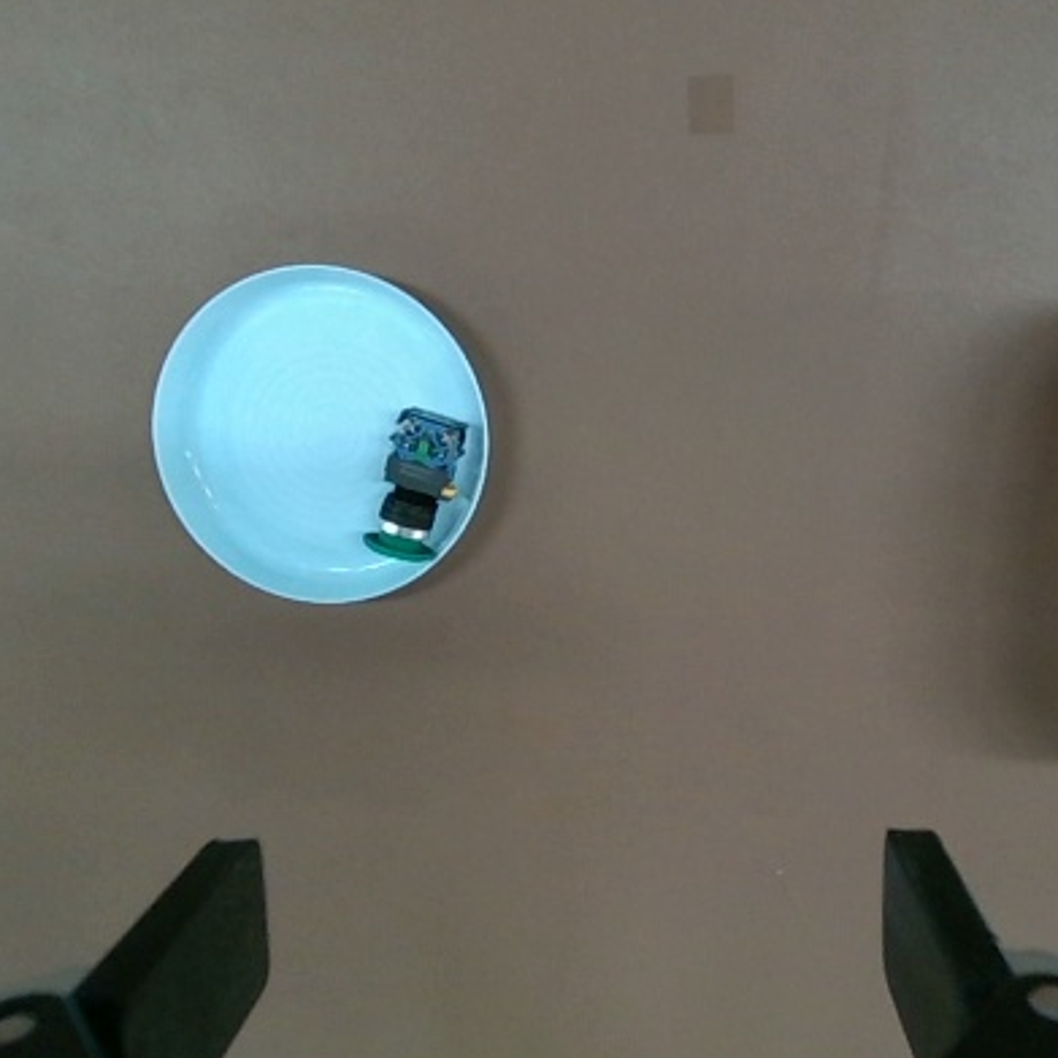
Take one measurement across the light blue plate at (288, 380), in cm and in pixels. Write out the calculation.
True size ≈ 18.2 cm
Opposite edges: (205, 549), (435, 319)
Apparent size = √((435 - 205)² + (549 - 319)²) = 325 px
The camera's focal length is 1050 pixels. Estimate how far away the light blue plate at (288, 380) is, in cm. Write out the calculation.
Distance from the camera = focal length · true size / apparent size = 1050 · 18.2 / 325 = 58.8 cm
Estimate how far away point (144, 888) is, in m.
0.629
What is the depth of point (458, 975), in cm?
62.7
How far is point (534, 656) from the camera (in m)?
0.595
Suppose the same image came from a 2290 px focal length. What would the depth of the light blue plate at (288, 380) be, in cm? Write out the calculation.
Distance from the camera = focal length · true size / apparent size = 2290 · 18.2 / 325 = 128.2 cm
